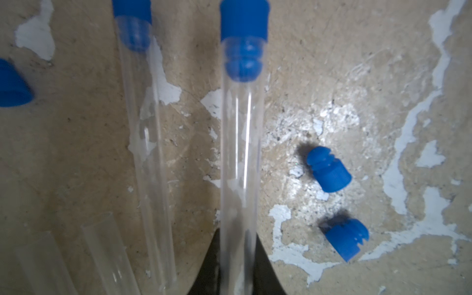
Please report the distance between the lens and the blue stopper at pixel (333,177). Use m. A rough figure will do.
It's roughly 0.08 m from the lens.
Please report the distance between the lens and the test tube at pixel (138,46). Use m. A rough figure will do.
It's roughly 0.08 m from the lens.
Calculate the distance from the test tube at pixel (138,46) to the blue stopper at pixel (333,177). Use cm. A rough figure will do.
Roughly 11 cm in a straight line.
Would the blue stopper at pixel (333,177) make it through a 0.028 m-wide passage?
yes
